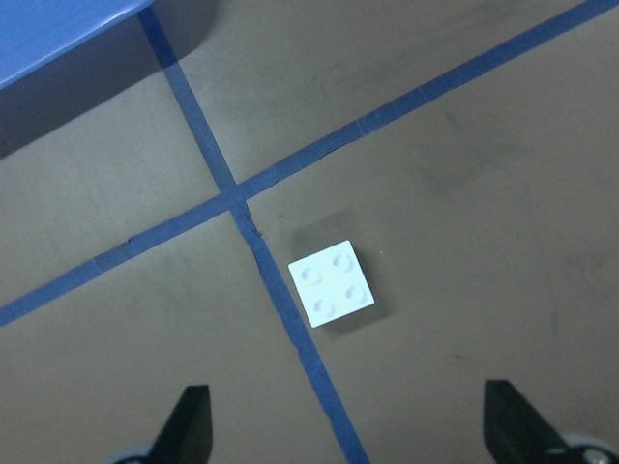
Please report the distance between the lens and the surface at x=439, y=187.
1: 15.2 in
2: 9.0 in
2
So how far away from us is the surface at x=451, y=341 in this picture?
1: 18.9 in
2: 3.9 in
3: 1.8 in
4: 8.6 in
4
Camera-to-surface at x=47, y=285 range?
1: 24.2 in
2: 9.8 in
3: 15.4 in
2
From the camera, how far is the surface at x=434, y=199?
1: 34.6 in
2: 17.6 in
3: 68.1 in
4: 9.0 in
4
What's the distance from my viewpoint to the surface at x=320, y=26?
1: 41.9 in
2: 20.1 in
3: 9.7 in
3
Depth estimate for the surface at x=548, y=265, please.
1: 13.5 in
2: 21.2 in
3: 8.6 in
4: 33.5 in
3
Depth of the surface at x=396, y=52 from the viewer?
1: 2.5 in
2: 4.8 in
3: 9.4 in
3
